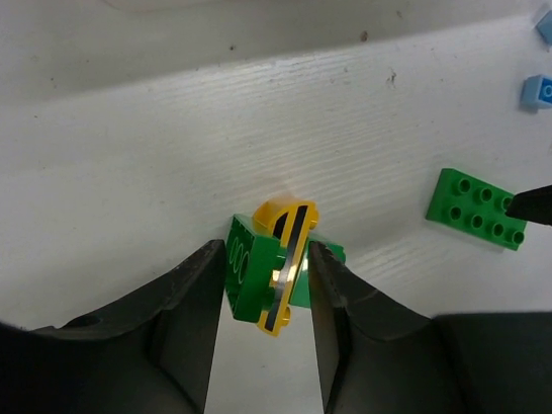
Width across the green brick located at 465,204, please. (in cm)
roughly 3.0 centimetres

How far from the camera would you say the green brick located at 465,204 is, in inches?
Somewhere near 8.8 inches.

